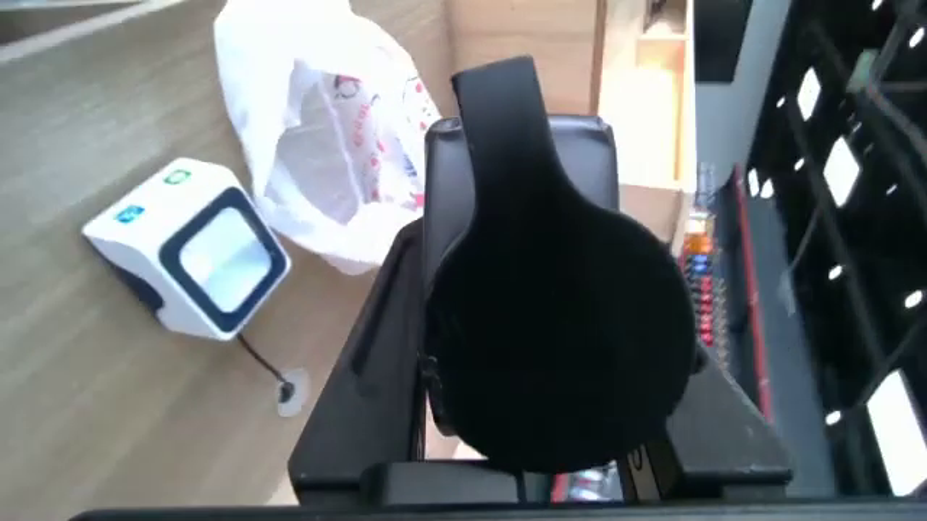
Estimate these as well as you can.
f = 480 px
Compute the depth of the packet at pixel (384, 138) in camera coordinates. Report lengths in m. It's about 0.533 m away.
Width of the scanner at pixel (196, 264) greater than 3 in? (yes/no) yes
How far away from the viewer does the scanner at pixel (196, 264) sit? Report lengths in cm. 34.4 cm from the camera.
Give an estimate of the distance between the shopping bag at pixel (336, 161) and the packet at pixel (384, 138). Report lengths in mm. Roughly 84 mm in a straight line.
